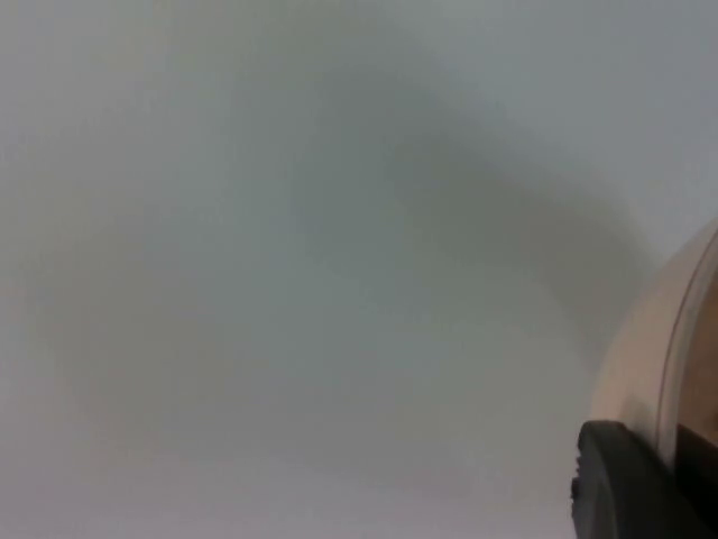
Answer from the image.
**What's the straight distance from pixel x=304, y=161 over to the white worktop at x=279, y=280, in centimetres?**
4.7 cm.

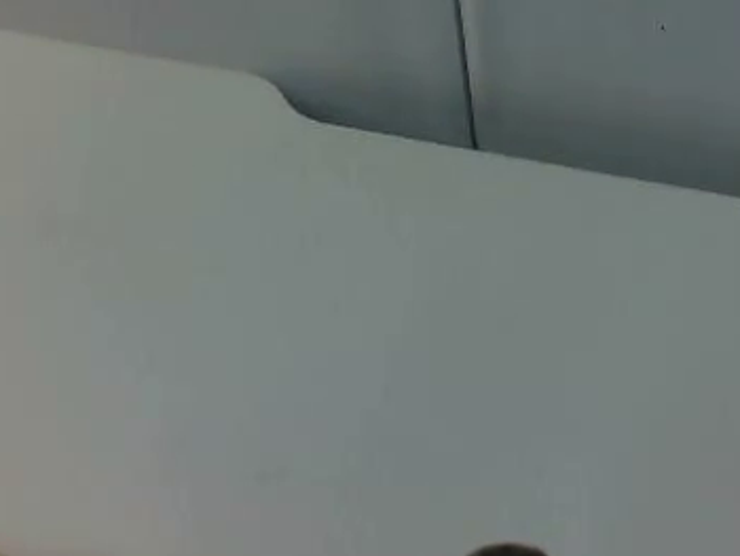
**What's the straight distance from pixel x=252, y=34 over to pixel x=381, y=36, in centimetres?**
8.6 cm.

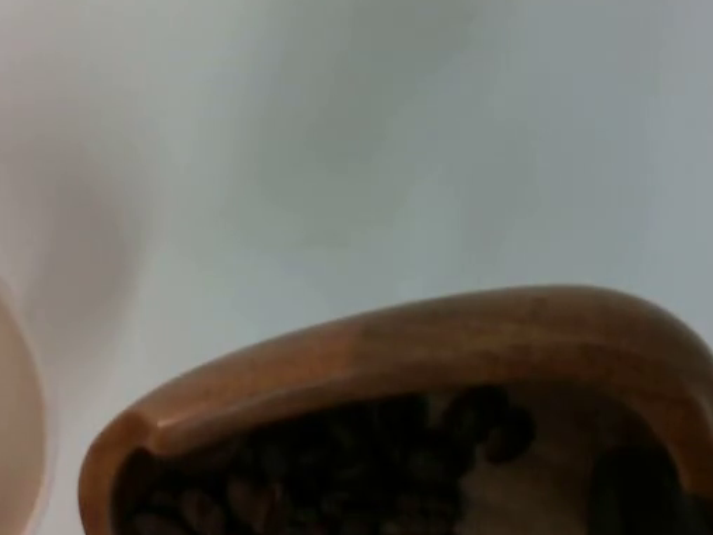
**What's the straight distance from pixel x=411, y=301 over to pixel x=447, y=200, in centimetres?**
5.0 cm.

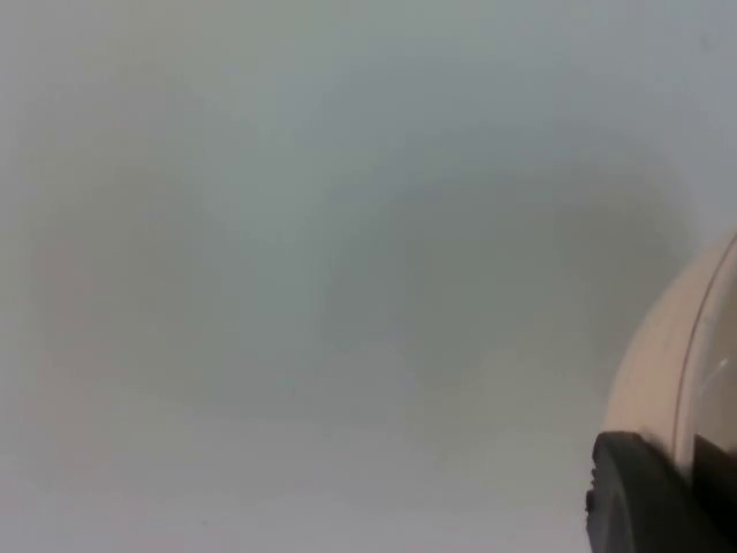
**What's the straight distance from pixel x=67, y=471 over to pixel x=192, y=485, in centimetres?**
3.8 cm.

